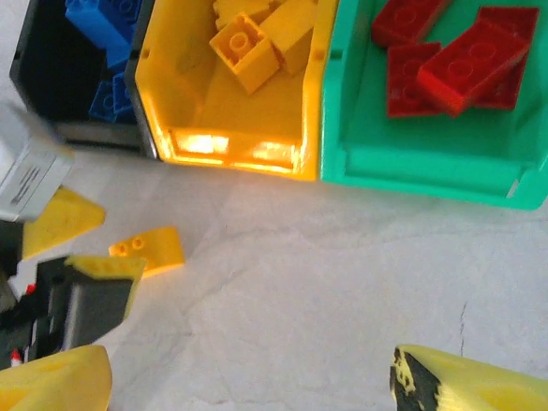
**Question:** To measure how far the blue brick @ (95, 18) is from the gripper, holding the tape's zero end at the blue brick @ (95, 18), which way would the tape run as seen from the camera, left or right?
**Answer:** right

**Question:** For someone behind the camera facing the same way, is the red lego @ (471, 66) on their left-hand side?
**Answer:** no

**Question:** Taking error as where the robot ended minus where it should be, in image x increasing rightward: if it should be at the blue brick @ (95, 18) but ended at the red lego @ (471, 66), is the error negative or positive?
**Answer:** positive

